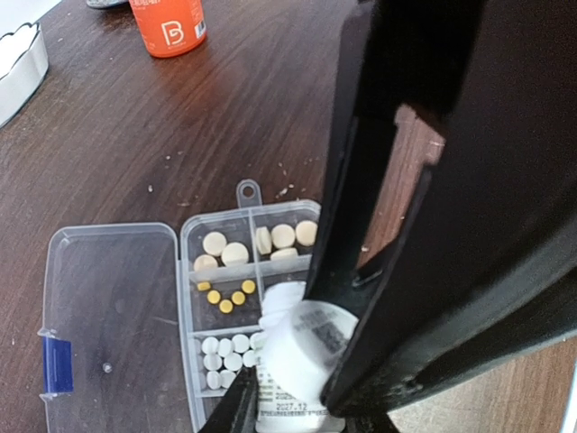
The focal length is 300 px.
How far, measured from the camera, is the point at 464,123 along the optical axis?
0.088 ft

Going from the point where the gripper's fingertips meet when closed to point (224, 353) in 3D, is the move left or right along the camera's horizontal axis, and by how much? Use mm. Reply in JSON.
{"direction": "left", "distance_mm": 32}

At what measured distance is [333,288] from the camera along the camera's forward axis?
7.4cm

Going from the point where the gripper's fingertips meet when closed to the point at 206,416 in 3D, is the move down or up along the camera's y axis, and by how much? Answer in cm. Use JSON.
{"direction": "down", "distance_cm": 2.9}

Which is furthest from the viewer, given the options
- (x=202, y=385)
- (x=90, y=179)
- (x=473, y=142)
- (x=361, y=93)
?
(x=90, y=179)

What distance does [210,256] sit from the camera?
0.136m

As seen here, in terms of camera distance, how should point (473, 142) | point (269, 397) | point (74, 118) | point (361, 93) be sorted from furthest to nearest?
point (74, 118) → point (269, 397) → point (361, 93) → point (473, 142)

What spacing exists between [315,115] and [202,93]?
0.079 m

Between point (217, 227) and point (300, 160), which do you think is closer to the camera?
point (217, 227)

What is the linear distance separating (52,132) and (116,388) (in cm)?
19.3

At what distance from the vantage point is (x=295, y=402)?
7.2 centimetres

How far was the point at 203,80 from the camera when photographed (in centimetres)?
19.1

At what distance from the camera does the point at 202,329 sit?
0.412ft

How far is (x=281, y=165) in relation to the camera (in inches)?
6.39

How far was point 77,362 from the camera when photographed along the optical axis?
4.58 inches

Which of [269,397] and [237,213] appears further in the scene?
[237,213]

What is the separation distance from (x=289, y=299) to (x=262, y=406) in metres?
0.034

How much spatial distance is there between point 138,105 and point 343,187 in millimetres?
187

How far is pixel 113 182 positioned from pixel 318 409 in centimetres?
16.2

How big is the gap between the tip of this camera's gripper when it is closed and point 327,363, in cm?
4.2

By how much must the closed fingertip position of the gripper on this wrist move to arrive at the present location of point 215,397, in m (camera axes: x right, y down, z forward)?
(-0.036, 0.021, 0.020)

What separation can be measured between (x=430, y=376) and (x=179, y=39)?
0.248 m

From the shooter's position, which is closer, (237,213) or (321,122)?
(237,213)

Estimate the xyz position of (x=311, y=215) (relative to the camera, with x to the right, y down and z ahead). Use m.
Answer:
(0.007, -0.005, 0.146)

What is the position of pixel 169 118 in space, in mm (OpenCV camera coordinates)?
(-83, -69, 177)

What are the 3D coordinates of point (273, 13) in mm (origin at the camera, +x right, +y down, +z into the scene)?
(-21, -194, 231)

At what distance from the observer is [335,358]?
0.061 m
